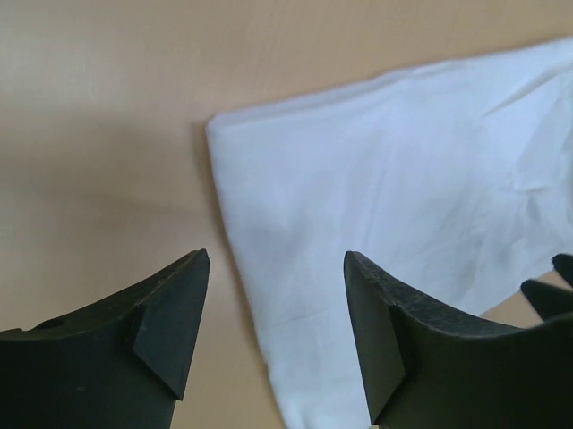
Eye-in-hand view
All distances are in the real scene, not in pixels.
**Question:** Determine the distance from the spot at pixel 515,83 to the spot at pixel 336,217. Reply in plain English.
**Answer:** It comes to 19.8 centimetres.

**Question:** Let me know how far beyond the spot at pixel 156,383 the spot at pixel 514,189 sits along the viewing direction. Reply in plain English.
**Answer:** Around 22.8 centimetres, I think.

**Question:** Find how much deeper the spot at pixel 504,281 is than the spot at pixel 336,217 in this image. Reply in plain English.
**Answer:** It's 13.9 centimetres farther away.

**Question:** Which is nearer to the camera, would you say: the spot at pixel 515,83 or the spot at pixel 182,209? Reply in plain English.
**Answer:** The spot at pixel 182,209 is nearer.

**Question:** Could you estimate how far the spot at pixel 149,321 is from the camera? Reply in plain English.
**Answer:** Depth: 9.0 centimetres.

